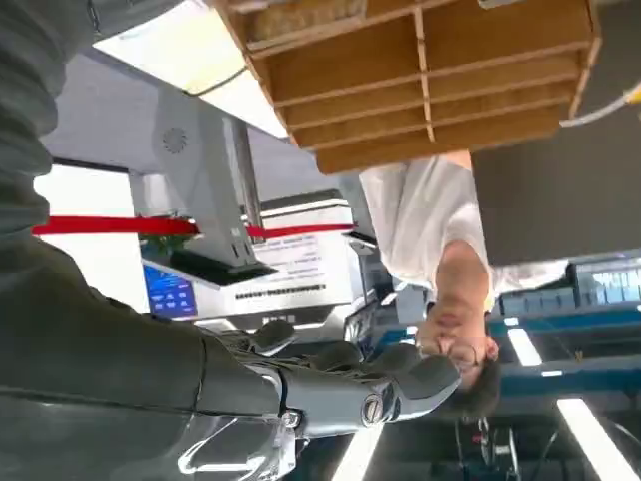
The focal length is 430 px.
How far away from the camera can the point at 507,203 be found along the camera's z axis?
38.5 centimetres

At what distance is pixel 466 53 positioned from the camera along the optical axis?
0.886 feet

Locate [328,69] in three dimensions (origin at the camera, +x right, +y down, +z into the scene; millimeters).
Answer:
(5, -116, 295)

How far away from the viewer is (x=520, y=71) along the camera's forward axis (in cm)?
28.4

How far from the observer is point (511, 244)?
1.249 ft

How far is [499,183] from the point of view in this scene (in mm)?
388

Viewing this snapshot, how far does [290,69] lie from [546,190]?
0.805ft

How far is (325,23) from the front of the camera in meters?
0.189

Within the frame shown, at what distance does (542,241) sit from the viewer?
374 mm

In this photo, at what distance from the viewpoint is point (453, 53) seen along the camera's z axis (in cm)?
27.2

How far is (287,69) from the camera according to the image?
0.992 feet

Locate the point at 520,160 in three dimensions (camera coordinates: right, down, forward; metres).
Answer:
(0.181, -0.072, 0.384)

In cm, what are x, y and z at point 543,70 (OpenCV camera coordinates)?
(14.9, -11.4, 28.1)
